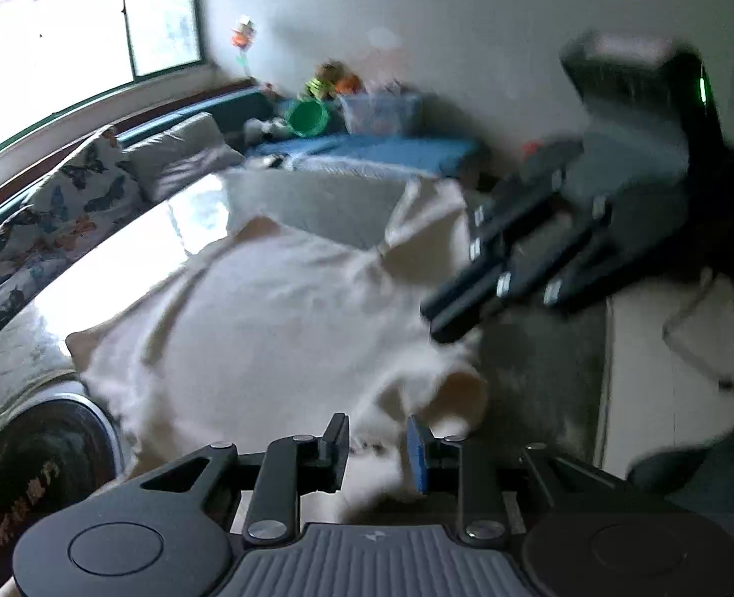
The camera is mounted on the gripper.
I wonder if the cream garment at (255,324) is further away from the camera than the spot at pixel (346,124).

no

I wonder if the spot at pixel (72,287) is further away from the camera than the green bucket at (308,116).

no

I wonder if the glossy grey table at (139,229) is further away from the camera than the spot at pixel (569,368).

yes

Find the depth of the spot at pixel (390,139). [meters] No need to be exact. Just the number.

1.87

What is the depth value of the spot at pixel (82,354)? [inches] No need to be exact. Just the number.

11

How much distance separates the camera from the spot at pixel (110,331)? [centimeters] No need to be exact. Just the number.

30

